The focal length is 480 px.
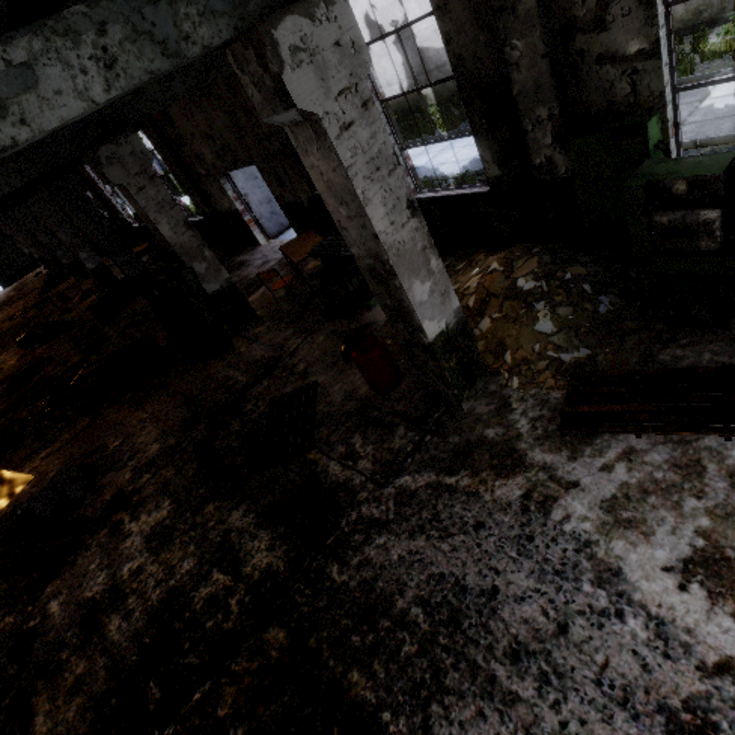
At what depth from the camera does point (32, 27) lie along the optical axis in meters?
2.59

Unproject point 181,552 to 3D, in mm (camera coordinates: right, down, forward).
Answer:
(-2164, 2190, 5846)

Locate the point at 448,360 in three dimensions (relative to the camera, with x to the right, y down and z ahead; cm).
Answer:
(88, -7, 504)

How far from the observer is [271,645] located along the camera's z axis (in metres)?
4.31

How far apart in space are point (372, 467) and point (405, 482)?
20.8 inches

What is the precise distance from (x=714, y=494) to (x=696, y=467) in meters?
0.27

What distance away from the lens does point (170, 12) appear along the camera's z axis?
3.02 meters

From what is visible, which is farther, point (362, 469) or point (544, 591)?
point (362, 469)

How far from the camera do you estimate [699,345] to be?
4.53 meters

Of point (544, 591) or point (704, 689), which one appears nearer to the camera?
point (704, 689)

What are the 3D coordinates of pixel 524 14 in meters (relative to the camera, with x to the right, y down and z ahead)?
(1.69, -3.72, 5.03)

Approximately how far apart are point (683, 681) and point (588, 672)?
0.54 m

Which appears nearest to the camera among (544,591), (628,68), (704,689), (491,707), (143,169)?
(704,689)

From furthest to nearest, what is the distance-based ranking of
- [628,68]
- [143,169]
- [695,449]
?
[143,169] > [628,68] > [695,449]

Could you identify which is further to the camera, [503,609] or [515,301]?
[515,301]

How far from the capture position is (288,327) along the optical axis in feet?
30.6

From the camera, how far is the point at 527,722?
2.99m

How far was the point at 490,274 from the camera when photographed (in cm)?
614

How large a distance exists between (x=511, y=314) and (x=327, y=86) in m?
3.22

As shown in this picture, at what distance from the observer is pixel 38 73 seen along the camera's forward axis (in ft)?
8.93

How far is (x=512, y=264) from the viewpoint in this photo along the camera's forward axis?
6017mm

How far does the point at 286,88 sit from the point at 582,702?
4.56m

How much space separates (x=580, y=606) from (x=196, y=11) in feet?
15.5
